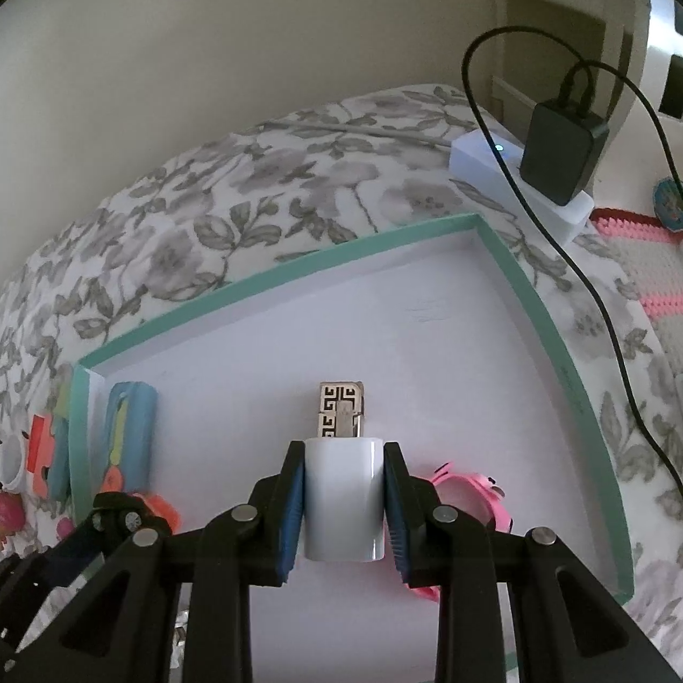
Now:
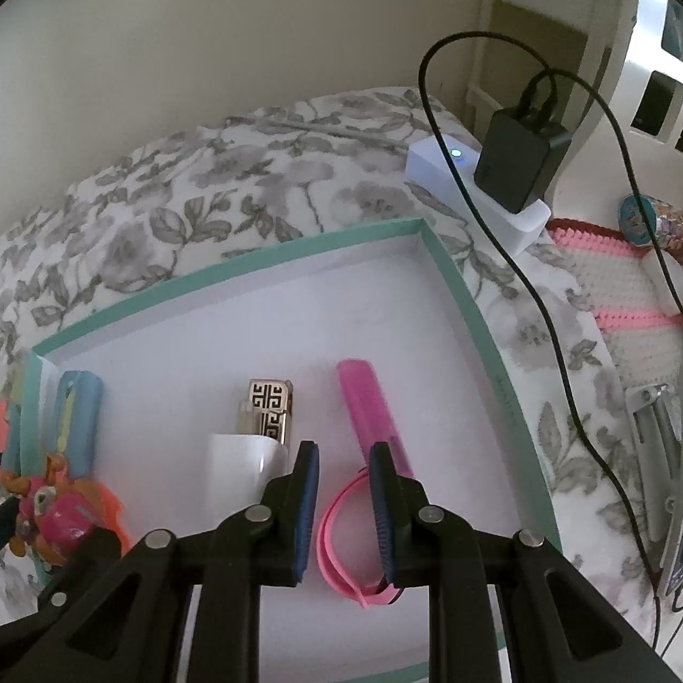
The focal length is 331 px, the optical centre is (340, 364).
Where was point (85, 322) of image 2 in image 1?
[133, 333]
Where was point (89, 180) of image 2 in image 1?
[122, 193]
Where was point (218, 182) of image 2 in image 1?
[261, 186]
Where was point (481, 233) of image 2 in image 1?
[532, 227]
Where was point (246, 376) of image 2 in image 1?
[314, 380]
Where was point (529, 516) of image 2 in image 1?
[596, 504]
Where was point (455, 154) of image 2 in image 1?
[499, 148]
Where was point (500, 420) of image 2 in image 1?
[566, 411]
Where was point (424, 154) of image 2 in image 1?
[467, 150]
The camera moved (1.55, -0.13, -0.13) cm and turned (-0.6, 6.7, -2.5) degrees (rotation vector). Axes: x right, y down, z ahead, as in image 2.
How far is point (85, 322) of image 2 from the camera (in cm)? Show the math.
Match in image 1: (133, 333)
Lens distortion: too large to triangulate
Depth by eye ≈ 16.8 cm
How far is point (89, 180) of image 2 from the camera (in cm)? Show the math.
Match in image 1: (122, 193)
Lens distortion: too large to triangulate
Depth by eye ≈ 28.1 cm
